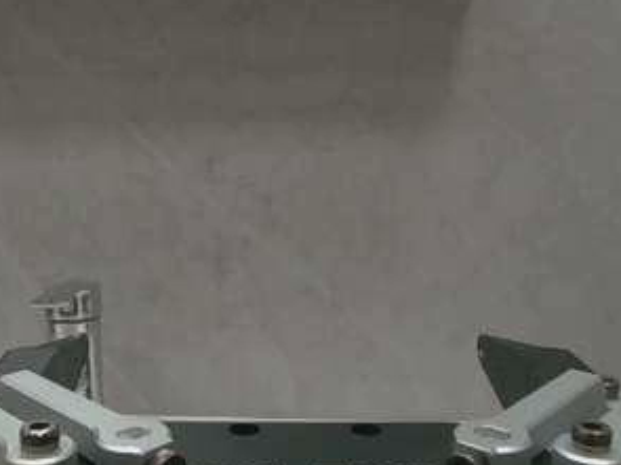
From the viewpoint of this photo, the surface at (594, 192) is 68.4 centimeters away.
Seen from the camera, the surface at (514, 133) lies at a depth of 68.2 centimeters.
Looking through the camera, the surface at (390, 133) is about 68.4 centimeters away.
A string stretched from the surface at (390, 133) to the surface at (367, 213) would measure 6.9 centimeters.
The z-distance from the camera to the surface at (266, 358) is 69.8 centimeters.
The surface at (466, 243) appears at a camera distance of 68.9 centimeters.
